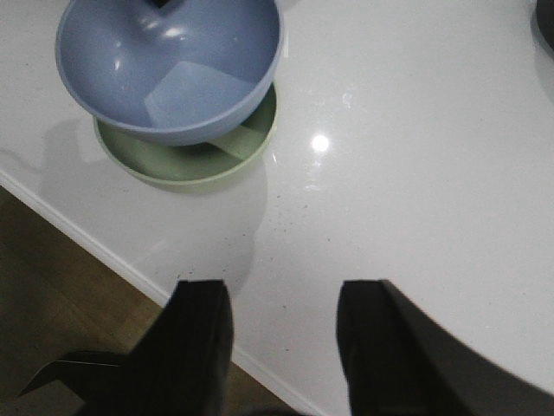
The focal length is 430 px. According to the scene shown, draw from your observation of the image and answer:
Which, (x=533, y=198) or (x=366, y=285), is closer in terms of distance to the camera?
(x=366, y=285)

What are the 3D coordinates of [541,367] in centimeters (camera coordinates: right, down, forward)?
(18.3, 11.6, 29.4)

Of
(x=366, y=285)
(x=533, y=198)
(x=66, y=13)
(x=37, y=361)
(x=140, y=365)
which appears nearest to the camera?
(x=140, y=365)

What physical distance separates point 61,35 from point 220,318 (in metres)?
0.244

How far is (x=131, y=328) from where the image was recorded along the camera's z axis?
1.030m

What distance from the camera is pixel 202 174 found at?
340 millimetres

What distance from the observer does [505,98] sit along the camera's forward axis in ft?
1.288

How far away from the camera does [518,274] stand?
32.1cm

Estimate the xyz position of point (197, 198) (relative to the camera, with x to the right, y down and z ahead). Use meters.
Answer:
(-0.062, 0.000, 0.344)

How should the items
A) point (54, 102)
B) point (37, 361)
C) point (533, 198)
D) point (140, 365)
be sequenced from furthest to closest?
point (37, 361) > point (54, 102) > point (533, 198) > point (140, 365)

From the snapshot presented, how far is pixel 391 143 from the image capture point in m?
0.369

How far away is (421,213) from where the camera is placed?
34.2 centimetres

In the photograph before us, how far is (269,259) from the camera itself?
323mm

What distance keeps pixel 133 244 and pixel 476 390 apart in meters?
0.293

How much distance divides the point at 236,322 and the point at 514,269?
8.31 inches

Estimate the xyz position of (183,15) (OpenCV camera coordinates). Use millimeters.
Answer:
(-68, -138, 324)

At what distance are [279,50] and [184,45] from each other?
0.108 metres

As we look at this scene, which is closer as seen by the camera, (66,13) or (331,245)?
(66,13)

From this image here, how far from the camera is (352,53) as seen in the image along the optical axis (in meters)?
0.413

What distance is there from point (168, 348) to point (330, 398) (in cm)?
23.1

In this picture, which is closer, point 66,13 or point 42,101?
point 66,13

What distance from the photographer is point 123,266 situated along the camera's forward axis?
1.053ft

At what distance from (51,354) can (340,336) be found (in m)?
1.090
